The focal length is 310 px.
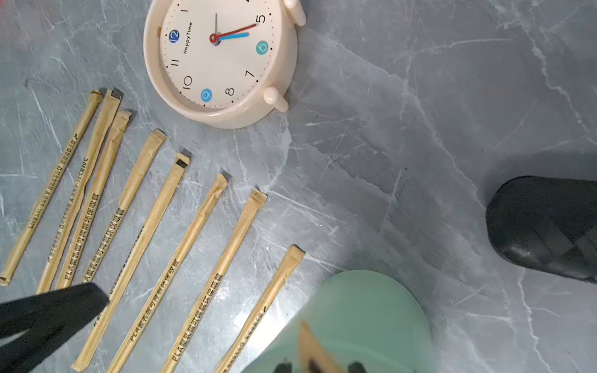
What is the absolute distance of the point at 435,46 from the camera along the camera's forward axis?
0.789ft

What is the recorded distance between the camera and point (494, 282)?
21.8cm

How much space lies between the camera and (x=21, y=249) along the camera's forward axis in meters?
0.343

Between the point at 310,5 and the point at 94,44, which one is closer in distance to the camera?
the point at 310,5

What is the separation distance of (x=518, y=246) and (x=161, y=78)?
29.4 centimetres

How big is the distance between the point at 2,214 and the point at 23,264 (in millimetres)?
60

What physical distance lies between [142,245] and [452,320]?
0.280m

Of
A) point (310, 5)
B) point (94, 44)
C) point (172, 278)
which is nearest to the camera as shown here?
point (310, 5)

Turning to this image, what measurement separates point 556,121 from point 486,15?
8.9 centimetres

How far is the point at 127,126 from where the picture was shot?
0.316 meters

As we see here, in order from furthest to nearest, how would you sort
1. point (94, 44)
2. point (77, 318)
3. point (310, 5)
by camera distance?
point (94, 44) > point (310, 5) > point (77, 318)

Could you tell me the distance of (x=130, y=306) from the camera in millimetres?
303

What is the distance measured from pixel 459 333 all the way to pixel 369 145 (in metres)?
0.150

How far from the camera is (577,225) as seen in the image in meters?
0.178

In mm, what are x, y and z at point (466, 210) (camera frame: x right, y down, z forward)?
(127, 18, 226)

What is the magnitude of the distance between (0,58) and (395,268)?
474 millimetres

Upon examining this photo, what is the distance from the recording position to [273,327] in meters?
0.262

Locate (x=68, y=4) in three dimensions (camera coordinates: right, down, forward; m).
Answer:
(-0.242, -0.178, 0.346)

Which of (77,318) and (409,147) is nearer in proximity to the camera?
(77,318)

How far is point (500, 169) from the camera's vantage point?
0.222 metres

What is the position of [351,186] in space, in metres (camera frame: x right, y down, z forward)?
(0.044, 0.001, 0.251)

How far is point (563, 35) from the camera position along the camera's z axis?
0.217 metres

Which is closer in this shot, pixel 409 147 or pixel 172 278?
pixel 409 147
